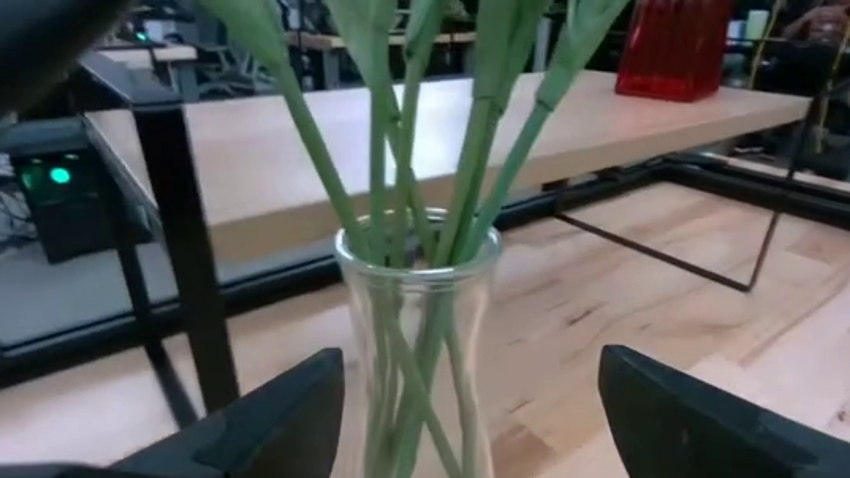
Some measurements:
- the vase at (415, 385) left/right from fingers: 1.4 centimeters to the left
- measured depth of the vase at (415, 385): 14.5 centimeters
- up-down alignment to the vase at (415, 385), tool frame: 2.2 centimeters down
